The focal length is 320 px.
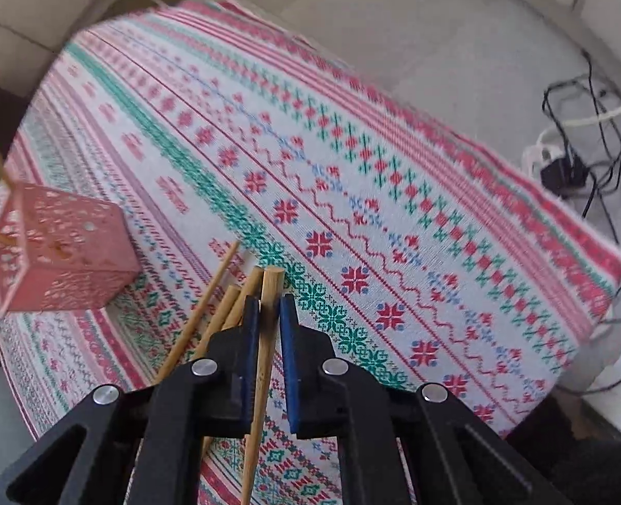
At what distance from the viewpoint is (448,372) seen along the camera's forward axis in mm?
162

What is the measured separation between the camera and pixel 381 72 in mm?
448

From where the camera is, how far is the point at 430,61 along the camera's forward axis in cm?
42.4

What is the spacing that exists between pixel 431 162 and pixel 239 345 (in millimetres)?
144

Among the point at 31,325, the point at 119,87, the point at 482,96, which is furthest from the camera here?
the point at 482,96

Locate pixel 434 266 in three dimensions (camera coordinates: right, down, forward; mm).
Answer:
(69, 8, 167)

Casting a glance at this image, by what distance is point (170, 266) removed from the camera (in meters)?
0.220

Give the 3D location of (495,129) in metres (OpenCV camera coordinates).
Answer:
(0.283, -0.174, 0.395)

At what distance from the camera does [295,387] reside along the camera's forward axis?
0.076 m

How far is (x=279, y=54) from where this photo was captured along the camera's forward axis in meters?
0.204

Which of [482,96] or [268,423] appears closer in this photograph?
[268,423]

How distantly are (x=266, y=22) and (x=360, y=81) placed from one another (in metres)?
0.132

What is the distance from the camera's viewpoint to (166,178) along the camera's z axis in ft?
0.740

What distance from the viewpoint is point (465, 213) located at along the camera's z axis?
0.162 m

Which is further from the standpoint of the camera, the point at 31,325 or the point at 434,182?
the point at 31,325

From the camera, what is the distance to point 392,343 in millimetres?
173

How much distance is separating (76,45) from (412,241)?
491 millimetres

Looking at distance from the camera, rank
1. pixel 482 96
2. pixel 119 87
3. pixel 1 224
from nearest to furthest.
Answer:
pixel 1 224, pixel 119 87, pixel 482 96

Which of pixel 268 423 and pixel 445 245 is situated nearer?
pixel 445 245

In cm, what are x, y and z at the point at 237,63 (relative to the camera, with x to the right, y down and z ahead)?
(-5.3, -14.7, 21.2)

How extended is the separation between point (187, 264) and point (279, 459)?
0.154 metres

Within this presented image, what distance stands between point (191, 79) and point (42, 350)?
366 millimetres

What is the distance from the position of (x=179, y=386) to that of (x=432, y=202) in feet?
0.505
